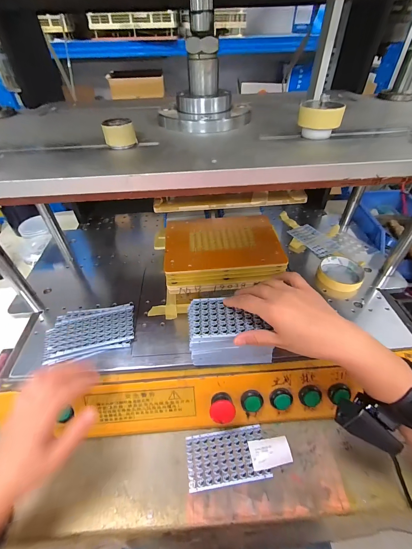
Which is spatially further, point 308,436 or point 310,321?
point 308,436

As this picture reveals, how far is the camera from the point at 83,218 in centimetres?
67.0

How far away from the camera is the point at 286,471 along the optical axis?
35.1cm

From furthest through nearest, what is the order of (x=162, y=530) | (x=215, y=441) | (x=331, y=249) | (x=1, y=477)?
(x=331, y=249) → (x=215, y=441) → (x=162, y=530) → (x=1, y=477)

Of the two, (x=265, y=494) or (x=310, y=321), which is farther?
(x=265, y=494)

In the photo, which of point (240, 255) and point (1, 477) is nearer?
point (1, 477)

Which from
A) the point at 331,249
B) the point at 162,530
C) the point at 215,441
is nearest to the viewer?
the point at 162,530

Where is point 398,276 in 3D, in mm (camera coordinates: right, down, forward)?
(372, 4, 494)

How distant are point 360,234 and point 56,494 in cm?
74.6

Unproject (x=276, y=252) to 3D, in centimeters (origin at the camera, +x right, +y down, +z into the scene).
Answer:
(11.9, -3.8, 43.1)

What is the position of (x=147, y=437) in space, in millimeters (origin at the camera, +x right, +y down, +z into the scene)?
(-89, 245, 385)

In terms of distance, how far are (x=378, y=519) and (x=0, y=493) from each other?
0.44m

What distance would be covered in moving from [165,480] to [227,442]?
0.316 ft

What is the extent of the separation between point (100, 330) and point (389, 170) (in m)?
0.44

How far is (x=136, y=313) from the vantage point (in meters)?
0.44

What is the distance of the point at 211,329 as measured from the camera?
33.5 cm

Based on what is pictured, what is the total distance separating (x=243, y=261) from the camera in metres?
0.42

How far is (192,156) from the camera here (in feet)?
0.90

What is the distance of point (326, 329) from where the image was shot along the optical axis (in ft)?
0.88

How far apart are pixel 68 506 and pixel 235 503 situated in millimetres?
216

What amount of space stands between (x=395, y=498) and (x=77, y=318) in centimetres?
52.4

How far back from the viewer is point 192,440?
0.38 m

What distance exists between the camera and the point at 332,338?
264 millimetres
